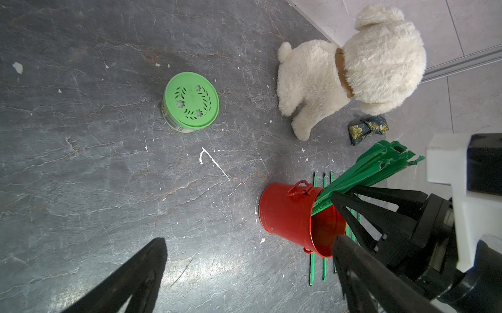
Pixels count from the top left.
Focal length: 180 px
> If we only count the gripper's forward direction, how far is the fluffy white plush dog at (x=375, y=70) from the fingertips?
Roughly 22.4 centimeters.
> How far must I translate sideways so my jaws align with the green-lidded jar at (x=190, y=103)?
Probably 7.3 centimeters to the left.
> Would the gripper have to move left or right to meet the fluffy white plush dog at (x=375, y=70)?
It's right for the fluffy white plush dog at (x=375, y=70).
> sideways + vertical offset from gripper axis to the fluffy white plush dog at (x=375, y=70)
The in-plane displacement from the gripper axis to the fluffy white plush dog at (x=375, y=70) amounts to 18.8 centimeters to the right and 6.9 centimeters up.
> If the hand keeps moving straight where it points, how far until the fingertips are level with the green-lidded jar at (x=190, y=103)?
15.6 centimeters along the approach axis.
